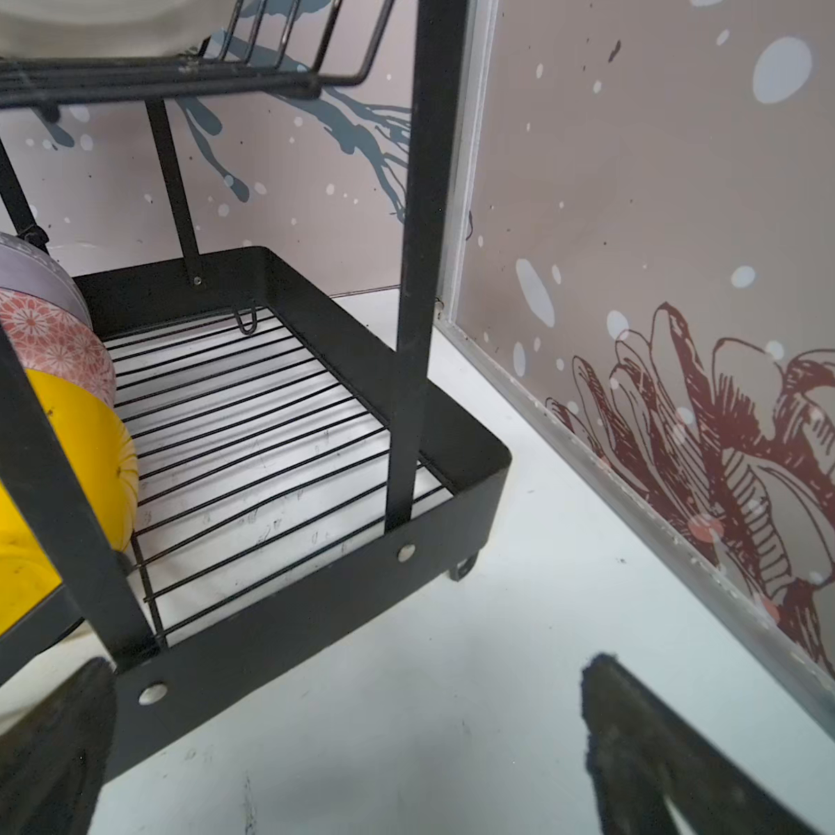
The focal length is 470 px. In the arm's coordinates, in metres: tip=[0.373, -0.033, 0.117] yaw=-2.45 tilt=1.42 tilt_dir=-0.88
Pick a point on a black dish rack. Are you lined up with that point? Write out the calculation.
Black dish rack: at (234, 303)
Going straight down, the gripper lands: below the image
Error right in the image ≈ -0.097 m
Error up in the image ≈ 0.333 m
Image right, in the arm's axes = (cos(yaw), sin(yaw)) = (cos(-2.45), sin(-2.45)) = (-0.770, -0.638)
Image up, in the arm's axes = (-sin(yaw), cos(yaw)) = (0.638, -0.770)
Move = error right × image right + error up × image up = -0.097 × (-0.770, -0.638) + 0.333 × (0.638, -0.770) = (0.287, -0.195) m
New position = tip + move = (0.373, -0.033) + (0.287, -0.195) = (0.660, -0.228) m
Length of the move = √(0.287² + (-0.195)²) = 0.347 m
Lined up (within 0.02 m)? 0.347 ≥ 0.02, so no
